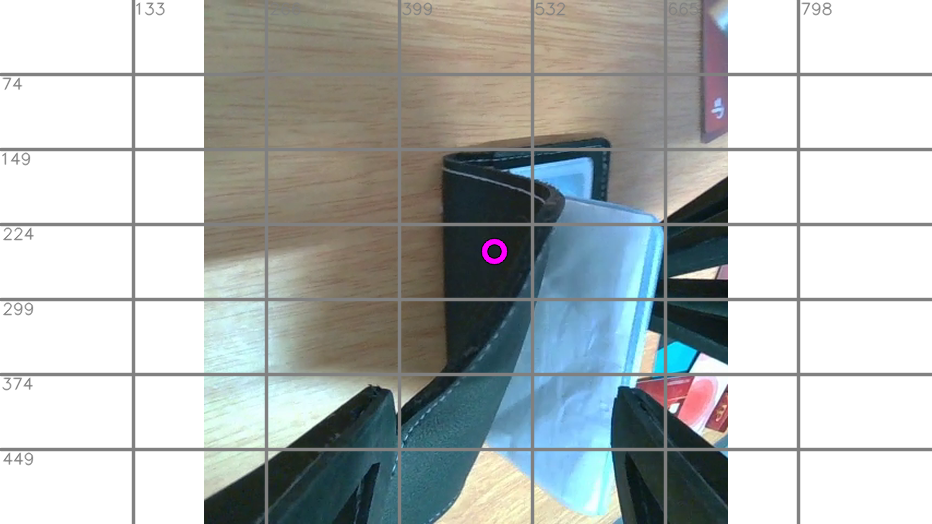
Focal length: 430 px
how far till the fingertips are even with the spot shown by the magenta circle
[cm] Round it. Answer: 5 cm
